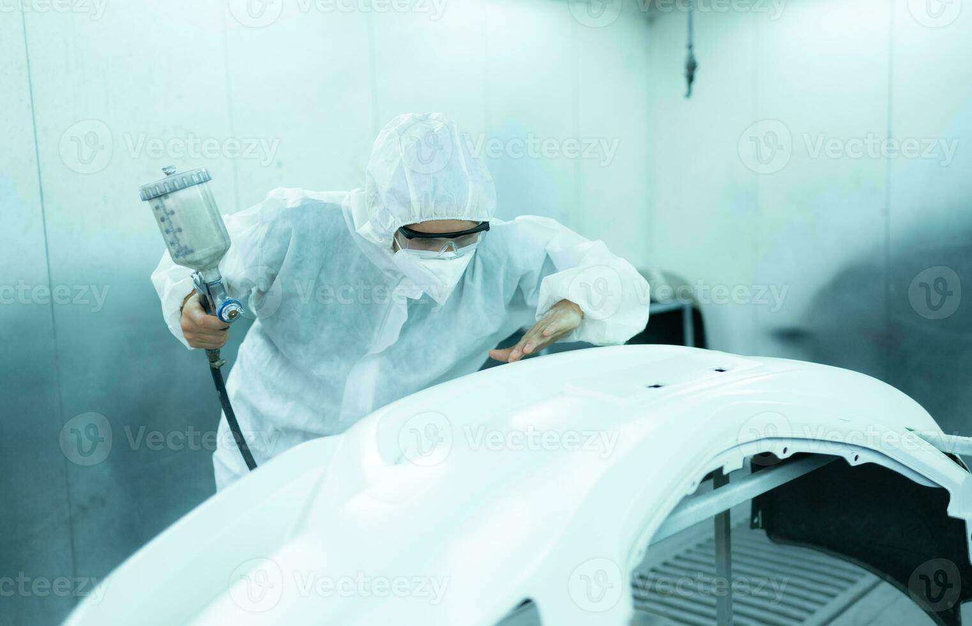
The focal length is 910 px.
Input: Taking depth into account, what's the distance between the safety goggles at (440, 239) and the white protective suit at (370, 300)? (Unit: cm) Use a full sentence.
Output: The straight-line distance between the safety goggles at (440, 239) and the white protective suit at (370, 300) is 21.5 centimeters.
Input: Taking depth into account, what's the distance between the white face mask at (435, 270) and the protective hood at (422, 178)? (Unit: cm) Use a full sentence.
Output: The straight-line distance between the white face mask at (435, 270) and the protective hood at (422, 178) is 15.7 centimeters.
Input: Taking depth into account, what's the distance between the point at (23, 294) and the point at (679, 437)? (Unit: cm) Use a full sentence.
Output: The straight-line distance between the point at (23, 294) and the point at (679, 437) is 156.4 centimeters.
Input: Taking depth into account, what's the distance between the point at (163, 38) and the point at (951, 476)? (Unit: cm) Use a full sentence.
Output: The straight-line distance between the point at (163, 38) and the point at (951, 476) is 187.6 centimeters.
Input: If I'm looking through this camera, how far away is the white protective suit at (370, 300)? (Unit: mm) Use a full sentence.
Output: Measured from the camera, the white protective suit at (370, 300) is 1660 millimeters away.
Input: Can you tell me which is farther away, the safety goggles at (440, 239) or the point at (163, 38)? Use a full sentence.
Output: Comparing the point at (163, 38) and the safety goggles at (440, 239), the more distant object is the point at (163, 38).
